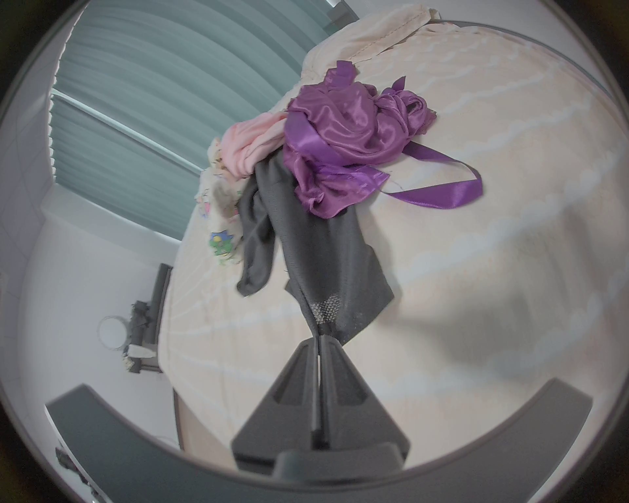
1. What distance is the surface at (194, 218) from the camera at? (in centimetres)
Its depth is about 115.4 centimetres.
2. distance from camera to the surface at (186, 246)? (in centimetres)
I'd say 99.3 centimetres.
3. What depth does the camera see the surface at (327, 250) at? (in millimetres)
It's about 134 millimetres away.
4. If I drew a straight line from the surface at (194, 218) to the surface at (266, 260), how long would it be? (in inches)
Just about 51.3 inches.
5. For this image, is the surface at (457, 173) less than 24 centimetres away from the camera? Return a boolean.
True
